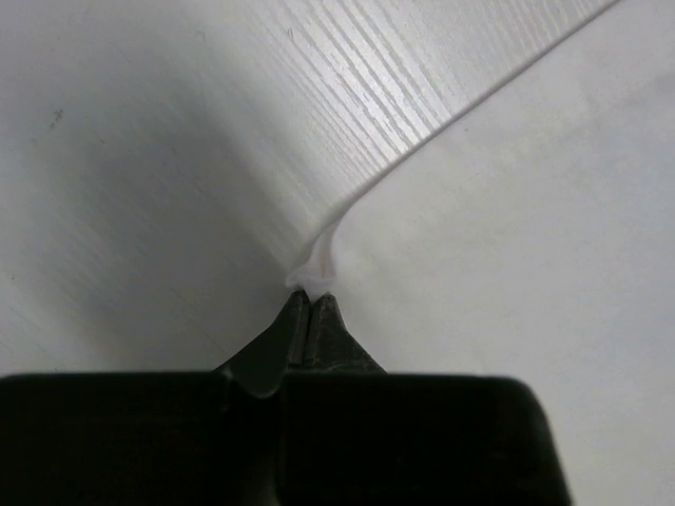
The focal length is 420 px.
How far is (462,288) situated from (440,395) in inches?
5.17

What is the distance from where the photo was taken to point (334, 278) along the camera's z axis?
147mm

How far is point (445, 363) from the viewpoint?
16.9cm

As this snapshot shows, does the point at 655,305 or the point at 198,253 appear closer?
the point at 198,253

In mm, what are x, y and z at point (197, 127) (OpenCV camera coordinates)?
(-40, -40, 127)

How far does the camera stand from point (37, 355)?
0.145 m

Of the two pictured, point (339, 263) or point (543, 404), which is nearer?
point (339, 263)

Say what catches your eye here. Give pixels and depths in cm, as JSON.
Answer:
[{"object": "white cloth", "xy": [506, 233], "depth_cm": 15.2}]

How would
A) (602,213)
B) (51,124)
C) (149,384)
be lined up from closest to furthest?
(149,384) → (51,124) → (602,213)

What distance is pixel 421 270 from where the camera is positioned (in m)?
0.153

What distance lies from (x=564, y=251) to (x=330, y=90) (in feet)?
0.352

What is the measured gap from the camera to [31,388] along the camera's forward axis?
0.112 feet

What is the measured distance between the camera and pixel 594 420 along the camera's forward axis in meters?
0.190

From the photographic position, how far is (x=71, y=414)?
0.033m

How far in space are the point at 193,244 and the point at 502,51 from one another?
0.388ft

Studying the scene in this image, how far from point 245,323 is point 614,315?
151mm

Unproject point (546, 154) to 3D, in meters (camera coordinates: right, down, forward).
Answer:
(0.076, -0.036, 0.144)

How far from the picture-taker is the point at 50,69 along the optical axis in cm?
11.7
